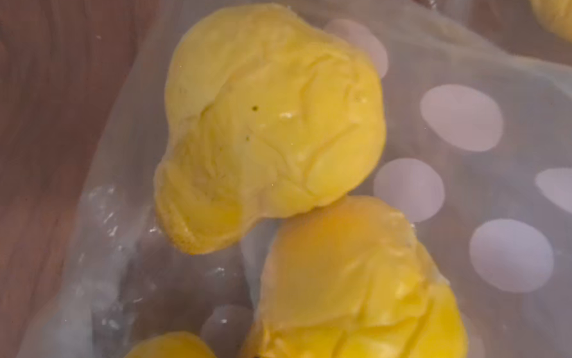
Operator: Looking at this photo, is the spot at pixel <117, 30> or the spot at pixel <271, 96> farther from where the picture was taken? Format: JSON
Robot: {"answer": "spot at pixel <117, 30>"}
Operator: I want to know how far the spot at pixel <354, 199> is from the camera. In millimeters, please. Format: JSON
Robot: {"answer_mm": 130}
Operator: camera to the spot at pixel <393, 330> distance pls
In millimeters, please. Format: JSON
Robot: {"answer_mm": 116}
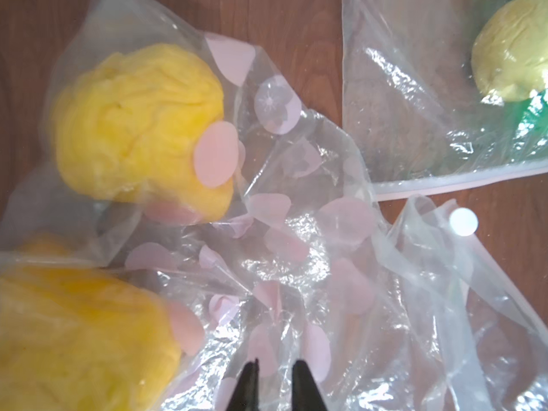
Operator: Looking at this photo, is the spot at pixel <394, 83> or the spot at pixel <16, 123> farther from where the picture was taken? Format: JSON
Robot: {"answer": "spot at pixel <394, 83>"}
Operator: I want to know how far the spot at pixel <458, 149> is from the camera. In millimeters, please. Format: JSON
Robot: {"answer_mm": 247}
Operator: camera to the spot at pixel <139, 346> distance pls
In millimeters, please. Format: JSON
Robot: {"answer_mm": 109}
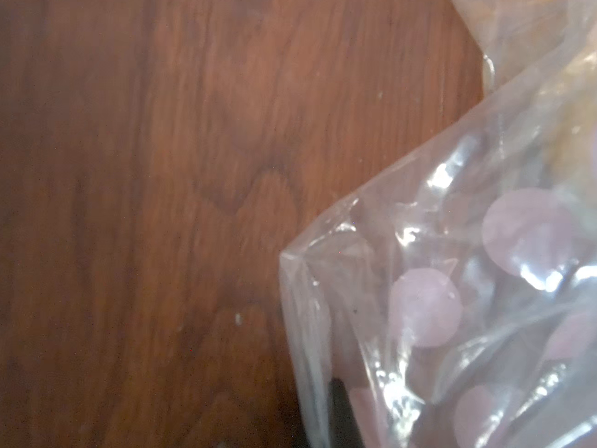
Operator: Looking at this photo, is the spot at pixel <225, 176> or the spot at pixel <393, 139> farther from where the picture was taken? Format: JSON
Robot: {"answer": "spot at pixel <393, 139>"}
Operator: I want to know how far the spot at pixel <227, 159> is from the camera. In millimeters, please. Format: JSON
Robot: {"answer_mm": 76}
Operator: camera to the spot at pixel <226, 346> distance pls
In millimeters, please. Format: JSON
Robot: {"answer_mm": 80}
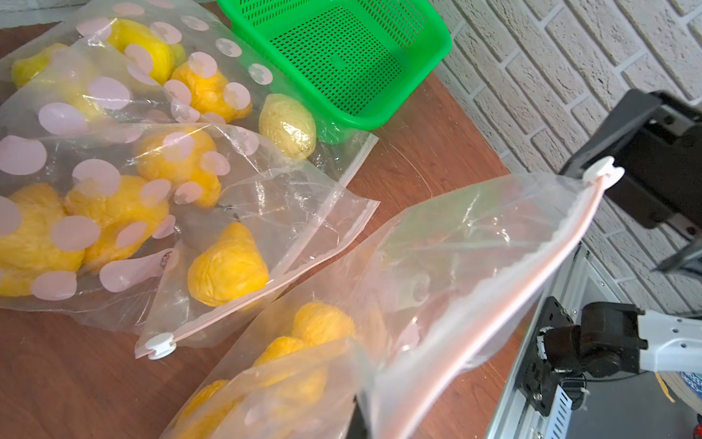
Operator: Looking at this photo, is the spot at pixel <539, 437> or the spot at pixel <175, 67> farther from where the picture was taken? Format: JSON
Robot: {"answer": "spot at pixel <539, 437>"}
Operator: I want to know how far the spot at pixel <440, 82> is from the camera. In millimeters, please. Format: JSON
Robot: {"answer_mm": 659}
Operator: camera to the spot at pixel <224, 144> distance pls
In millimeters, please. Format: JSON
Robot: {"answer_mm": 304}
